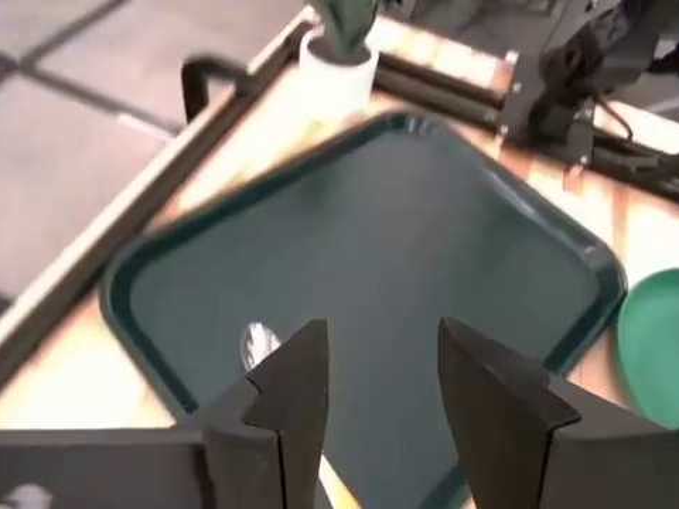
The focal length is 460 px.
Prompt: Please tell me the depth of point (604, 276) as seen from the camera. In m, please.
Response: Its depth is about 0.491 metres.

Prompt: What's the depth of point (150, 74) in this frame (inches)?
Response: Depth: 74.9 inches.

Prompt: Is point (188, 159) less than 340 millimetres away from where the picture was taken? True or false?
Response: false

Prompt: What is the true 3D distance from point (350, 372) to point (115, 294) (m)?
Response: I'd say 0.213 metres.

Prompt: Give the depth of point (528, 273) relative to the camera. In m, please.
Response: 0.487 metres, roughly.

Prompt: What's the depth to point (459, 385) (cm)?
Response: Somewhere near 8.9 centimetres.

